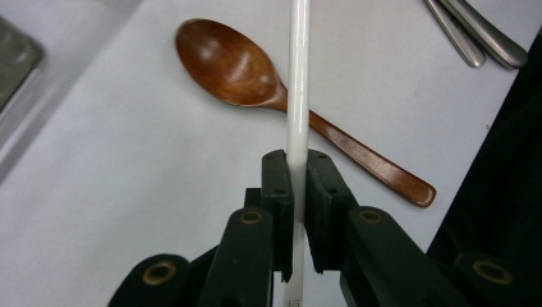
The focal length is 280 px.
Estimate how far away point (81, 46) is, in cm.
17.1
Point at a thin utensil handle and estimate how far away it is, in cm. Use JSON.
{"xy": [509, 54], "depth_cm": 18.5}
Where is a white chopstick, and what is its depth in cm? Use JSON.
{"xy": [295, 23], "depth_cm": 9.6}
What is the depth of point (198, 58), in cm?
15.9
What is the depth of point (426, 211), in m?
0.18
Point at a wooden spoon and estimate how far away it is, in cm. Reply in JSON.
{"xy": [228, 65], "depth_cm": 16.1}
